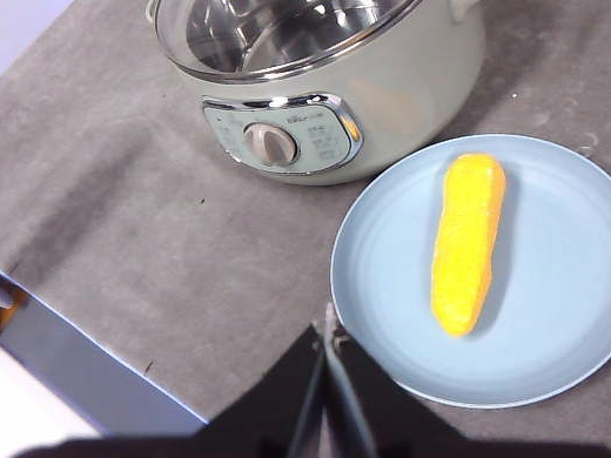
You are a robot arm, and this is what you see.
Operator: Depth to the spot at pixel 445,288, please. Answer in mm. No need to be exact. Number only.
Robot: 328
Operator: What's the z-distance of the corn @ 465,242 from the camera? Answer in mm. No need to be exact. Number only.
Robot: 336
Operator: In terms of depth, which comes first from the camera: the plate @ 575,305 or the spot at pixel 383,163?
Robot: plate @ 575,305
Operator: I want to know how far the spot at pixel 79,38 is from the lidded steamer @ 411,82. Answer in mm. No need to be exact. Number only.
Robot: 580
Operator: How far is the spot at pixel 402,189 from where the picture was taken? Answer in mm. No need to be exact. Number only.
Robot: 406
